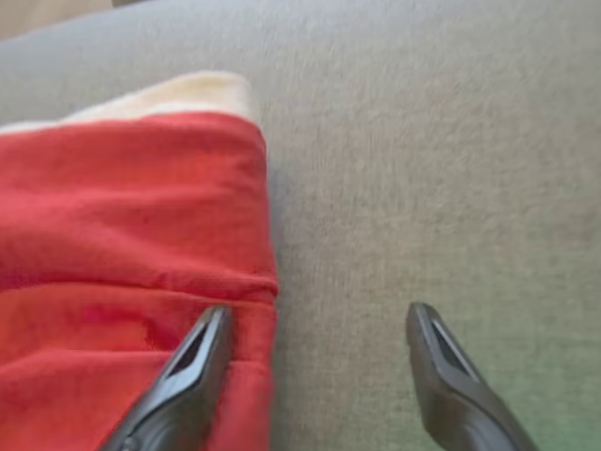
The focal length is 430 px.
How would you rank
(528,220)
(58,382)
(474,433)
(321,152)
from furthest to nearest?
(321,152) → (528,220) → (58,382) → (474,433)

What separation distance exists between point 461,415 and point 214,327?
0.053m

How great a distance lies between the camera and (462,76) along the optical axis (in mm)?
185

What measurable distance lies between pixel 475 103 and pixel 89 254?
0.488 feet

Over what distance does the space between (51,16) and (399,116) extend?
4.684ft

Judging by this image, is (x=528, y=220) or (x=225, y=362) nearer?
(x=225, y=362)

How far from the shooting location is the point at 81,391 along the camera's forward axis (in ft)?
0.307

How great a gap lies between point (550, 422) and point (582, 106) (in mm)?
114

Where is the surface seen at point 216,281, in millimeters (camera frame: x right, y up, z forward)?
(-21, -14, 109)

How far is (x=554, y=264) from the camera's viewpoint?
131 millimetres

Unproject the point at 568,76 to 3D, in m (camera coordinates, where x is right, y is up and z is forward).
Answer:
(0.105, 0.058, 0.170)

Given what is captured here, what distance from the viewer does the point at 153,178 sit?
127mm

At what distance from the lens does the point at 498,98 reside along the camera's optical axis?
0.172 meters

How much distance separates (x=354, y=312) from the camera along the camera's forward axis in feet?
0.458

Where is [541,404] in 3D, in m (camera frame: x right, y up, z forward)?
(0.065, -0.048, 0.113)

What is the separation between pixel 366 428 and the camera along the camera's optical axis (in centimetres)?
12.1

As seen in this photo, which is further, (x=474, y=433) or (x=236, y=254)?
(x=236, y=254)

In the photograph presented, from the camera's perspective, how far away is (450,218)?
0.148 metres

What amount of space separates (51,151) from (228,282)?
0.234ft

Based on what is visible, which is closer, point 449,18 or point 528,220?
point 528,220

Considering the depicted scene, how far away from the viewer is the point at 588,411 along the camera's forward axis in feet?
0.358

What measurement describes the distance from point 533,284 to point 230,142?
0.100 m

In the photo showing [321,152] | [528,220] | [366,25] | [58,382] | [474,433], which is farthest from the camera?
[366,25]
